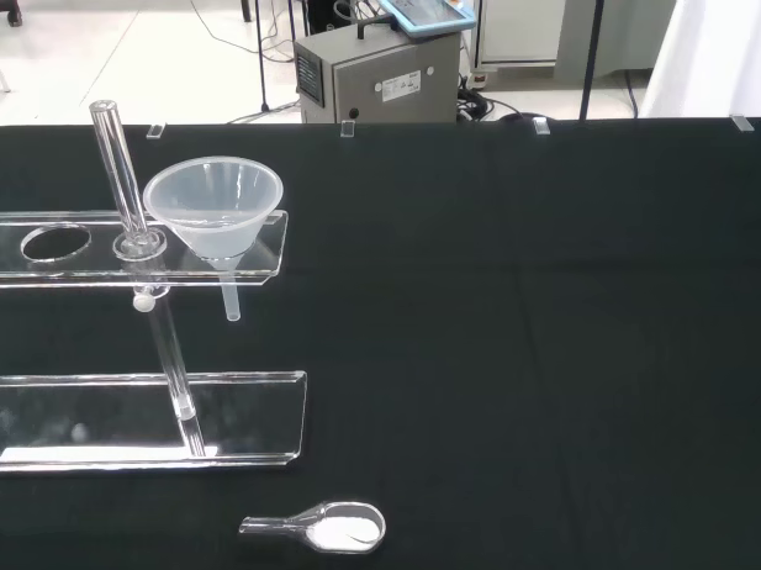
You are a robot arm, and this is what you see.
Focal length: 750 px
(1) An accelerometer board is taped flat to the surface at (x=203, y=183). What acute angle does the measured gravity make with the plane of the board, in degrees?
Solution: 30
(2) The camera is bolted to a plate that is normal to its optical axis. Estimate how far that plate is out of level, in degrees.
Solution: 51
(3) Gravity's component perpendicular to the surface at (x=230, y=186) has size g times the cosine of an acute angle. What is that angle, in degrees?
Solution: 59
